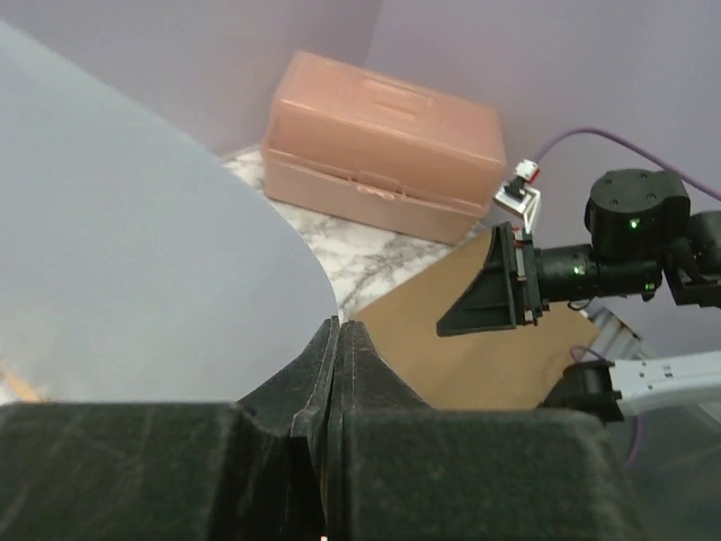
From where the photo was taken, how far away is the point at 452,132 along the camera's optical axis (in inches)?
29.85

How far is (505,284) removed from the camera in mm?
419

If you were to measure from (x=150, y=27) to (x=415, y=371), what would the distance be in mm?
649

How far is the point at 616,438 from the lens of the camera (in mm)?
717

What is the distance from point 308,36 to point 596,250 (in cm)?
71.2

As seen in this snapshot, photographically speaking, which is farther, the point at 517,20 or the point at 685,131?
the point at 517,20

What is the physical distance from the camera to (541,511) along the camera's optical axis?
0.029 m

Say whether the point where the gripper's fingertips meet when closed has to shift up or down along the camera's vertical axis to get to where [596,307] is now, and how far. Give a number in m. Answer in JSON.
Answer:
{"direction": "down", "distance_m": 0.045}

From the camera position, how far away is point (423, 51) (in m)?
0.914

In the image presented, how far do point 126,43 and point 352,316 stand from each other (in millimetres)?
525

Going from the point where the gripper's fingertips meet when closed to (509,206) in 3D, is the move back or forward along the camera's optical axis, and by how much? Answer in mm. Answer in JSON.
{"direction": "forward", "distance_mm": 313}

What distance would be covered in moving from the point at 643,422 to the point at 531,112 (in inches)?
23.00

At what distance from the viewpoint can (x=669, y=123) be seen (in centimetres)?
67.2

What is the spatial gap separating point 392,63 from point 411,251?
1.460 ft

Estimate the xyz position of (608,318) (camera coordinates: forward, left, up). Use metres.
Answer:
(0.880, -0.493, -0.085)

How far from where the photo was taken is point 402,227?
33.82 inches

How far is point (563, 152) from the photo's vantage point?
0.805 metres

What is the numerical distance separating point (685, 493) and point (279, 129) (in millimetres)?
872

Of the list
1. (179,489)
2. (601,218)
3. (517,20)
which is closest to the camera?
(179,489)

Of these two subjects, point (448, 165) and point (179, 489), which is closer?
point (179, 489)

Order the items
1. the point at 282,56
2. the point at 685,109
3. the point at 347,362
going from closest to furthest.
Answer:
the point at 347,362, the point at 685,109, the point at 282,56

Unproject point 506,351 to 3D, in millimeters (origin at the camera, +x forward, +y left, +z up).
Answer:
(767, -249, -131)

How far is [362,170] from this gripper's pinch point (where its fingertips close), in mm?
648

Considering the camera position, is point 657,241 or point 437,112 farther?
point 437,112

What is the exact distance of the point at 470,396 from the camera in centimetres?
69.6

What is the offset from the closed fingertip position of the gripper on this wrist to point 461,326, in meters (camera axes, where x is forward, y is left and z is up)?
(0.286, -0.103, -0.031)

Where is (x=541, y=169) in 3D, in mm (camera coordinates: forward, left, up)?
(848, -343, 205)
